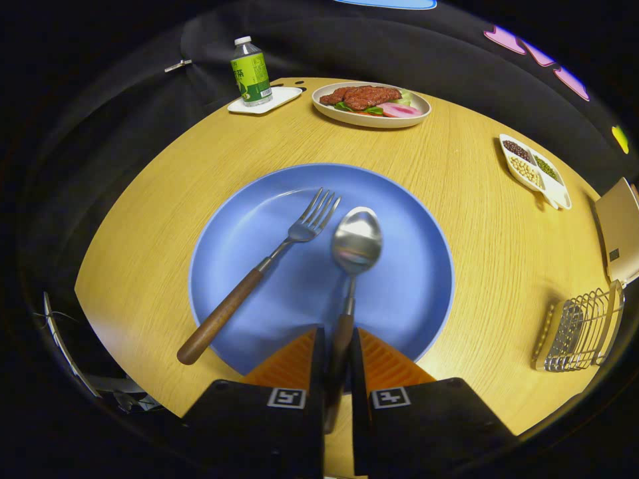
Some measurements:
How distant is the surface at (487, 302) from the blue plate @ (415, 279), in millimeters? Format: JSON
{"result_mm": 79}
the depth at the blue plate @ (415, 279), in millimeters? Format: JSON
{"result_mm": 157}
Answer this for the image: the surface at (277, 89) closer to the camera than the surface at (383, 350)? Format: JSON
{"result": false}
